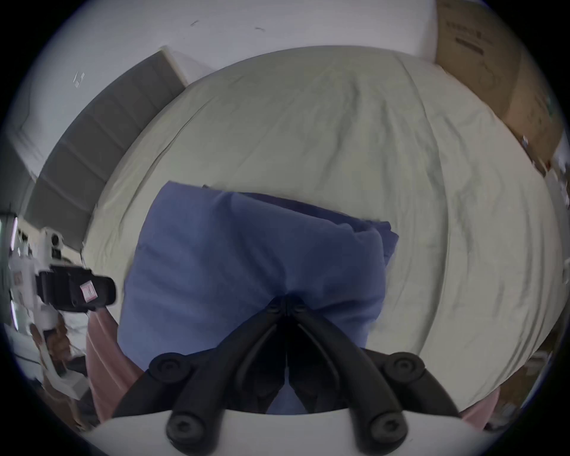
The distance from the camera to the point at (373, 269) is 10 cm.
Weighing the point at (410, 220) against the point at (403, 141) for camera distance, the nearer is the point at (410, 220).
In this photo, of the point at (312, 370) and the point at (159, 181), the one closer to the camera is the point at (312, 370).
